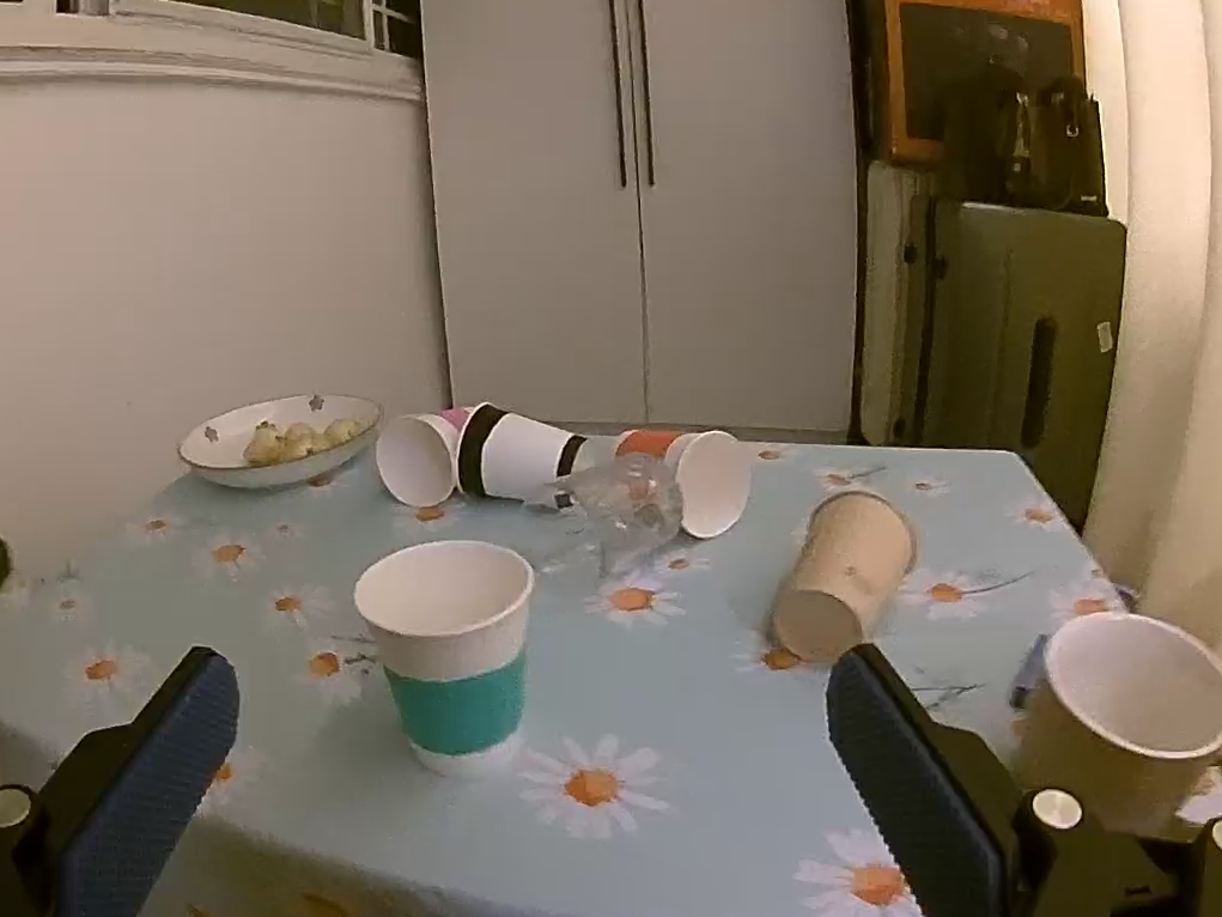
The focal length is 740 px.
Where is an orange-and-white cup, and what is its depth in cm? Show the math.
Pixel: (712, 466)
Edges: (660, 429), (740, 516)
Size in pixels = sqrt((740 - 660)**2 + (516 - 429)**2) = 118 px
Physical size ~ 8.5 cm
Distance from the camera = focal length * physical size / size in pixels = 740 * 8.5 / 118 = 53.3 cm
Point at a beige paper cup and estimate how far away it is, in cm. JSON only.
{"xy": [858, 553], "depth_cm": 35.9}
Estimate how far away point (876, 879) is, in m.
0.230
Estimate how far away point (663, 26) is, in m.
1.424
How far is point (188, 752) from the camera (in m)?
0.090
